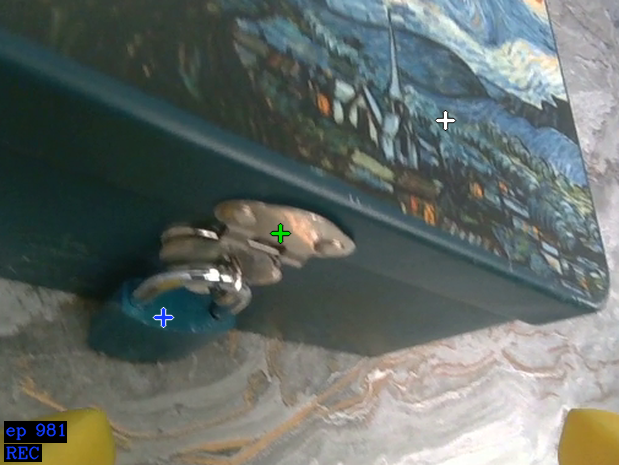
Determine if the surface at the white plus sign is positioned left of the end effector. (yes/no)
no
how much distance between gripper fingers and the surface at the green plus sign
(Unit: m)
about 0.043 m
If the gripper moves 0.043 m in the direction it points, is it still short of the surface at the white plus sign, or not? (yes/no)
no
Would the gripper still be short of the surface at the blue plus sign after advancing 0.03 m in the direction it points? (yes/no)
no
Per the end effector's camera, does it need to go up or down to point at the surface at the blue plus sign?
up
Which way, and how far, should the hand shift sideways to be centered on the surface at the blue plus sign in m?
0.035 m left
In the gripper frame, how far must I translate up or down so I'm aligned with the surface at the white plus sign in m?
0.055 m up
